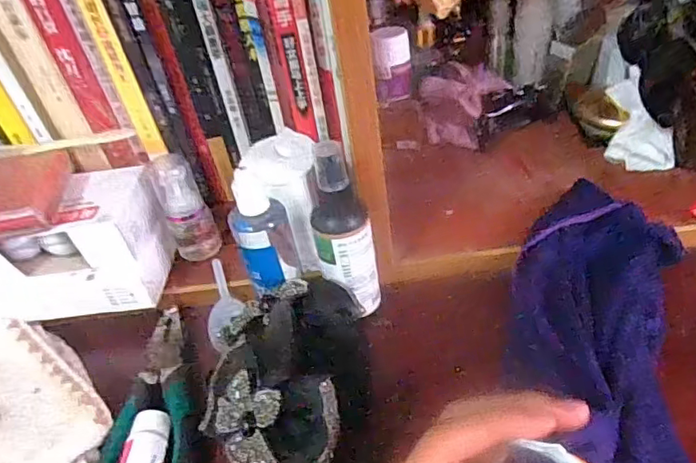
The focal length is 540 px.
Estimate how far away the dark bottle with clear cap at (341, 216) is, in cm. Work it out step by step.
Endpoints: (329, 139), (365, 316)
Real span ≈ 11.9 cm
Span in pixels = √((365 - 329)² + (316 - 139)²) = 181 px
Depth = focal length × real span / span in pixels = 540 × 11.9 / 181 = 35.5 cm
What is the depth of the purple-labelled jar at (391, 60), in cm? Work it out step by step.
Endpoints: (387, 25), (395, 101)
Real span ≈ 7.1 cm
Span in pixels = √((395 - 387)² + (101 - 25)²) = 76 px
Depth = focal length × real span / span in pixels = 540 × 7.1 / 76 = 50.4 cm
